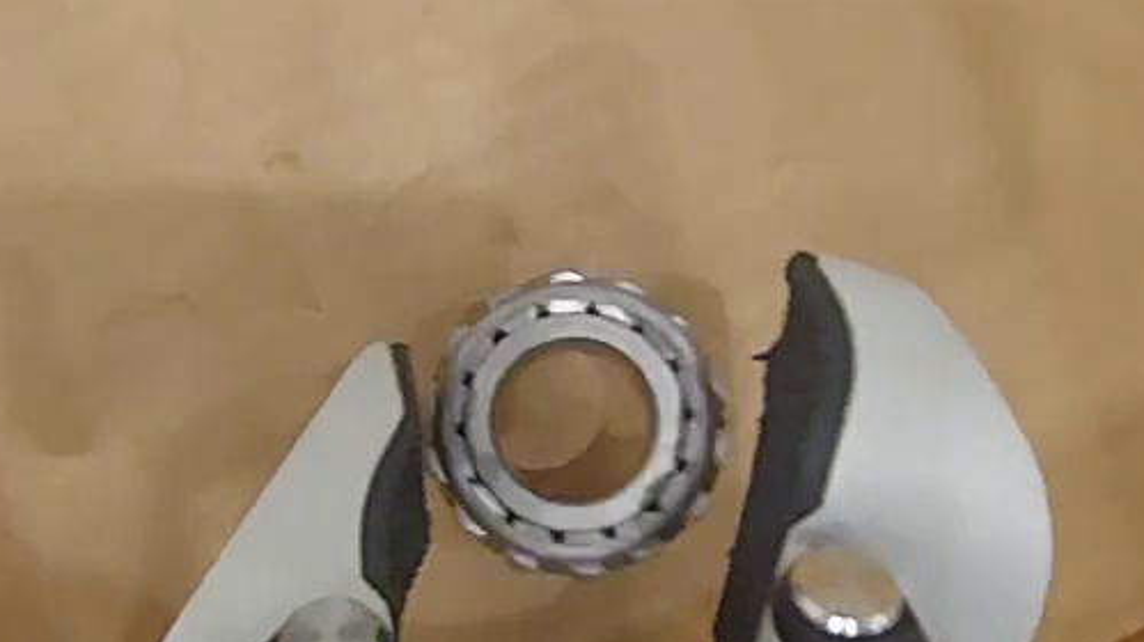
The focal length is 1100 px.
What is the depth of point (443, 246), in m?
0.149
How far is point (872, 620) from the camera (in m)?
0.084
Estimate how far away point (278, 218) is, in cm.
14.7
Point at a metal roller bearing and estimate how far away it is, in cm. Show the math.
Pixel: (551, 535)
Edge pixels: (578, 273), (578, 574)
Apparent size = 574 - 273 = 301 px
Real size: about 3.7 cm
Distance from the camera = focal length * real size / apparent size = 1100 * 3.7 / 301 = 13.5 cm
